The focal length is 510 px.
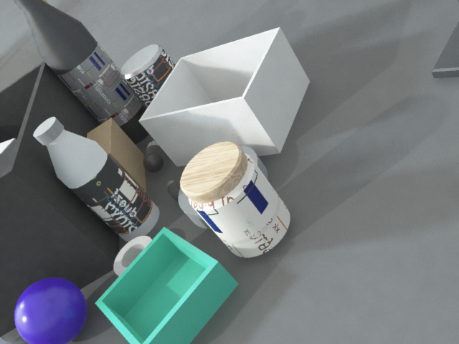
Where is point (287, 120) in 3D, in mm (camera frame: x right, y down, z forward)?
(69, -61, 602)

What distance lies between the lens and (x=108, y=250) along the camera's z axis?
0.593 m

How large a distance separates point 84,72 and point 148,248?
31.5 cm

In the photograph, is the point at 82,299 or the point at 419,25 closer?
the point at 82,299

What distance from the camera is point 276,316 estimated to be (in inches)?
16.87

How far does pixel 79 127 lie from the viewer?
718 mm

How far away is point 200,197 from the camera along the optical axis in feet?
1.438

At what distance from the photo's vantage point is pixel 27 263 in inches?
22.41

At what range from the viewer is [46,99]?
2.197 ft

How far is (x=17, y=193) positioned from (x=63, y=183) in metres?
0.072

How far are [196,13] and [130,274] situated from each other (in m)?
0.708

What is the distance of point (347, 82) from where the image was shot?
60.8cm

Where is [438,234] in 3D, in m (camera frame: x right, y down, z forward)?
(0.165, 0.050, 0.401)

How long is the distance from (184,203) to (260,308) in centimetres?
17.2

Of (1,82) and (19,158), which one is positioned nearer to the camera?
(19,158)

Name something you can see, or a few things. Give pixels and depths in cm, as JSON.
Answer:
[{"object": "jar", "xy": [235, 199], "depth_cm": 43.8}, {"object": "ball", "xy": [50, 312], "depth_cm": 50.5}]

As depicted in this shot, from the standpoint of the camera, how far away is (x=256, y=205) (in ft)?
1.479

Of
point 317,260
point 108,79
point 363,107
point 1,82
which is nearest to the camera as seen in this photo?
point 317,260
